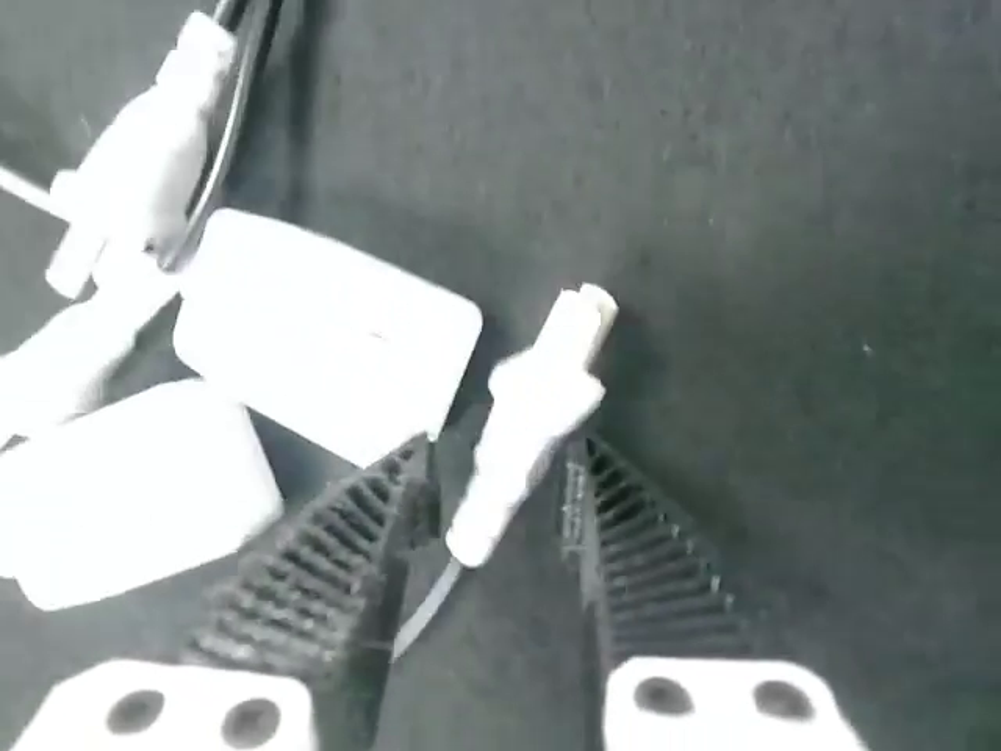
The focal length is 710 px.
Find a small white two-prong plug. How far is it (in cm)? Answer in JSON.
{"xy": [524, 407], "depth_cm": 11.7}
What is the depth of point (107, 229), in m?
0.13
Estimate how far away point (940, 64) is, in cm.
11.4
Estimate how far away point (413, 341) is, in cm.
12.2
